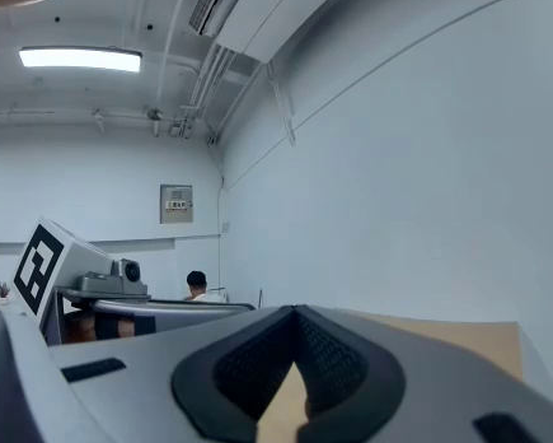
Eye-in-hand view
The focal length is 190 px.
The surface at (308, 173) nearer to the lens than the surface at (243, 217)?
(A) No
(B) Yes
B
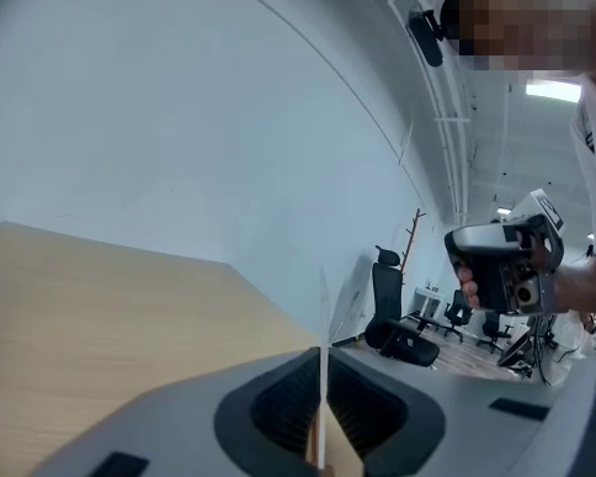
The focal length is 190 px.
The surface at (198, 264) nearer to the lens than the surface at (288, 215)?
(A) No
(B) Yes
B
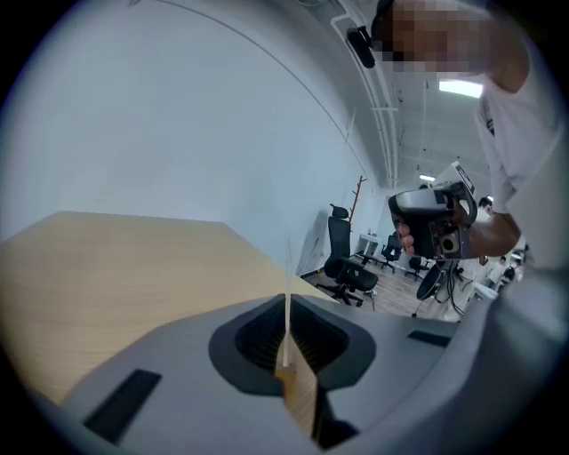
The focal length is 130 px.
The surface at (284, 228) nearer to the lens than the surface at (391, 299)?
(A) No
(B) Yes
B
